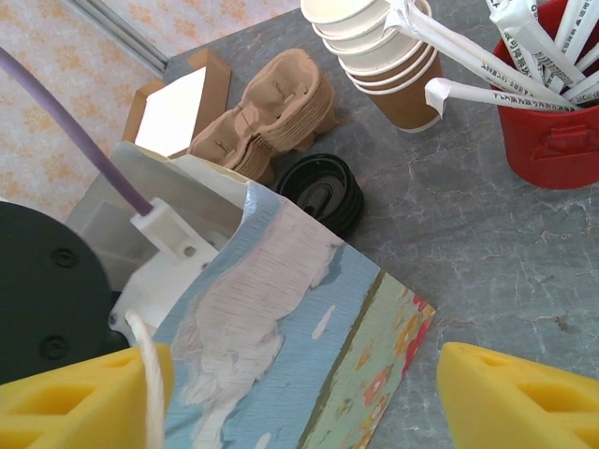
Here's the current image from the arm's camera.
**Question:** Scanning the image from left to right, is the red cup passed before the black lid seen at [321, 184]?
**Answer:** No.

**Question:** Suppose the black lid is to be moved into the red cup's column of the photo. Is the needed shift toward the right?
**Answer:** Yes.

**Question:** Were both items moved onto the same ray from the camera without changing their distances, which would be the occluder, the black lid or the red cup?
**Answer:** The red cup.

